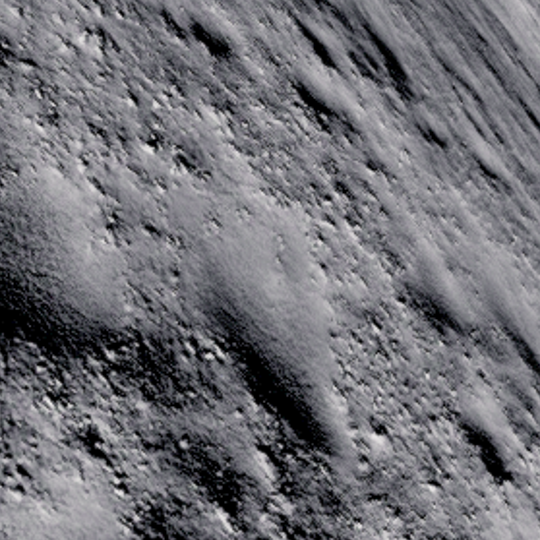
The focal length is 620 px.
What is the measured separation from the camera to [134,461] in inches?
111

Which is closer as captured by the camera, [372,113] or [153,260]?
[153,260]

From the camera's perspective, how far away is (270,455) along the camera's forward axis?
3486 millimetres

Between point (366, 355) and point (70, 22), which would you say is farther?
point (366, 355)

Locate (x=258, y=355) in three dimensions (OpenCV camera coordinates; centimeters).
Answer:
(-8, 47, 374)

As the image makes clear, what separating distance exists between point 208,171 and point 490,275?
13.9 ft

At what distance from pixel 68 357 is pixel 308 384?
1.68 metres

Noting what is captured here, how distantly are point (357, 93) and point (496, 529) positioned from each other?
4.20 m

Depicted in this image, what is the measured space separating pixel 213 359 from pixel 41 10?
7.58ft

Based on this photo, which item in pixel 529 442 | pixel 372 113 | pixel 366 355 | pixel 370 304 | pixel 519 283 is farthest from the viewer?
pixel 519 283

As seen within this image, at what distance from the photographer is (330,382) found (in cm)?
415

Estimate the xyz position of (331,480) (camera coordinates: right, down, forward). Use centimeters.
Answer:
(33, 116, 378)

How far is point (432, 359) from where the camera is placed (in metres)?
5.31

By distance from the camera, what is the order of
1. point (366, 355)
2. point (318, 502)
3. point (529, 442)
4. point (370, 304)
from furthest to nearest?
point (529, 442), point (370, 304), point (366, 355), point (318, 502)

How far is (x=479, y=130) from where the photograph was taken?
9623mm

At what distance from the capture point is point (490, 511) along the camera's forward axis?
496 centimetres

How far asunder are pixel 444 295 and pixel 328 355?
2.19 meters

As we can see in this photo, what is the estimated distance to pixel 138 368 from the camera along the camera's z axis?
3034mm

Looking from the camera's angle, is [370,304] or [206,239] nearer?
[206,239]

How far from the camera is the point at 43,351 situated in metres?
2.67

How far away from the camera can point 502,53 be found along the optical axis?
14158mm

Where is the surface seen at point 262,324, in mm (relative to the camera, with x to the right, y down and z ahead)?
(-62, 305, 3878)

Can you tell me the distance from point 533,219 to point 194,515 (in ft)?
26.2
